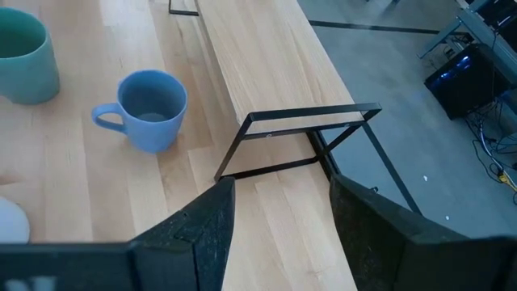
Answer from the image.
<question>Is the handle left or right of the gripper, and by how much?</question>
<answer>7.8 inches to the left to line up with the handle.</answer>
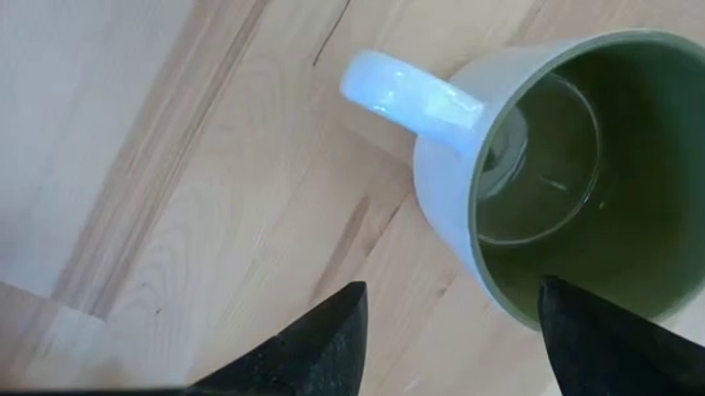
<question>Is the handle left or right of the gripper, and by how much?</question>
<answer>0.7 inches to the left to line up with the handle.</answer>
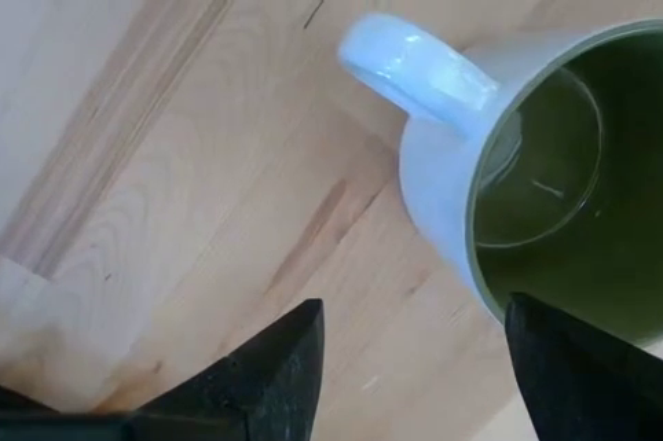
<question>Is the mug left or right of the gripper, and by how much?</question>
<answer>3.5 inches to the right to line up with the mug.</answer>
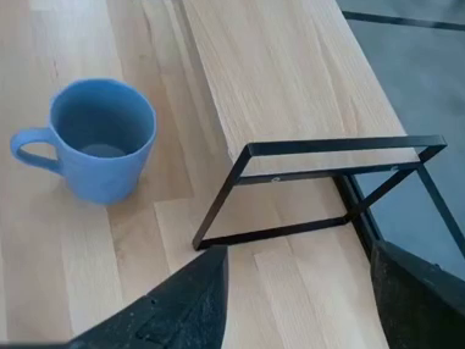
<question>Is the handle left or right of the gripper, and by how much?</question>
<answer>7.6 inches to the left to line up with the handle.</answer>
